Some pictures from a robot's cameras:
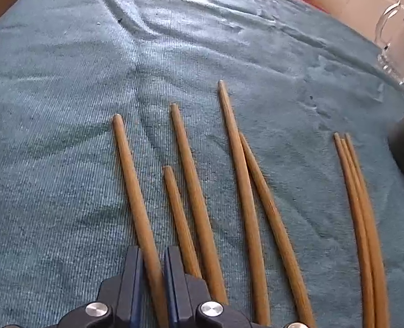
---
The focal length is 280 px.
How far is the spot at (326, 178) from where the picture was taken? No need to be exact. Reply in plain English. The image puts the spot at (326, 178) at a depth of 201 millimetres.
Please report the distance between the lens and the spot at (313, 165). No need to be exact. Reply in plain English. Relative to the camera, the spot at (313, 165) sits at a depth of 202 millimetres.
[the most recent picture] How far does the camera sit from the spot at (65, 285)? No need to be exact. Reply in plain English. Along the camera's viewing axis, the spot at (65, 285) is 104 millimetres out.
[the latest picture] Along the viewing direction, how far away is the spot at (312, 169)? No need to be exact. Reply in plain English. The spot at (312, 169) appears at a camera distance of 200 millimetres.
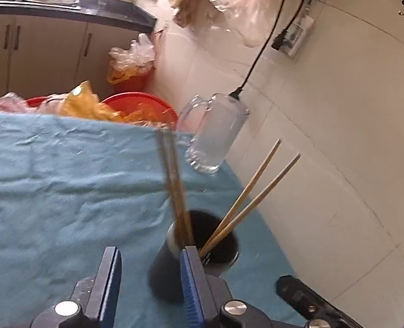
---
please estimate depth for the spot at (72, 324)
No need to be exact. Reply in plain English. In this image, the depth of the spot at (72, 324) is roughly 62 millimetres.
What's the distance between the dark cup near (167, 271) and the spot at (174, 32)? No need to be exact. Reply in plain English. The dark cup near (167, 271) and the spot at (174, 32) are 1108 millimetres apart.
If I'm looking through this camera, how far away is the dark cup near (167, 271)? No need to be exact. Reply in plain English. From the look of it, the dark cup near (167, 271) is 293 millimetres from the camera.
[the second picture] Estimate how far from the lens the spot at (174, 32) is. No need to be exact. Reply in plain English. The z-distance from the camera to the spot at (174, 32) is 1143 millimetres.
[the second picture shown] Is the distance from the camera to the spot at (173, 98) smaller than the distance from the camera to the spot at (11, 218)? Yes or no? No
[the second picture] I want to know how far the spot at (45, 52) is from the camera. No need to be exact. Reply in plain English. The z-distance from the camera to the spot at (45, 52) is 1164 millimetres.
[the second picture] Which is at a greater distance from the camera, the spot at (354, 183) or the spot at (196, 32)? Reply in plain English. As for the spot at (354, 183) and the spot at (196, 32), the farther away is the spot at (196, 32).
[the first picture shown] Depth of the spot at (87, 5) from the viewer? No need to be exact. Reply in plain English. The range from the camera to the spot at (87, 5) is 228 millimetres.
